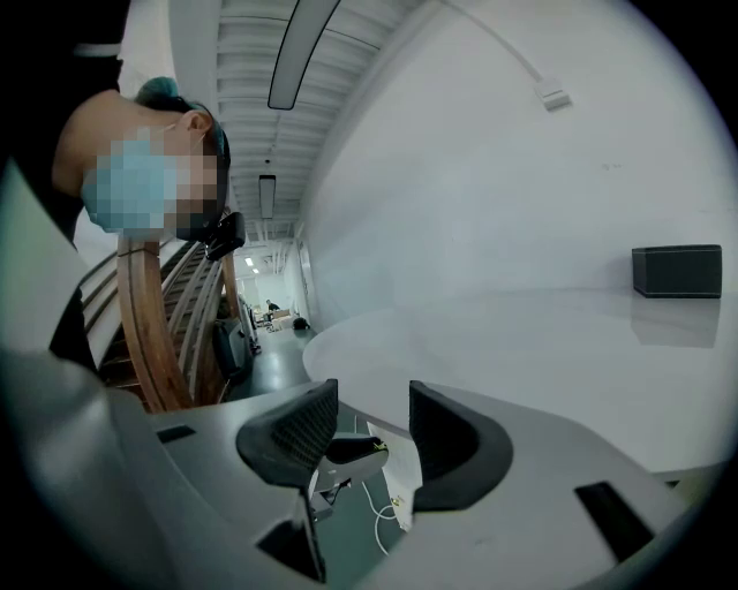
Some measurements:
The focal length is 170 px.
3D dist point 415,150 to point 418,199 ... 0.26 meters
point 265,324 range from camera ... 4.12 meters
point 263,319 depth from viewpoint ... 4.07 meters
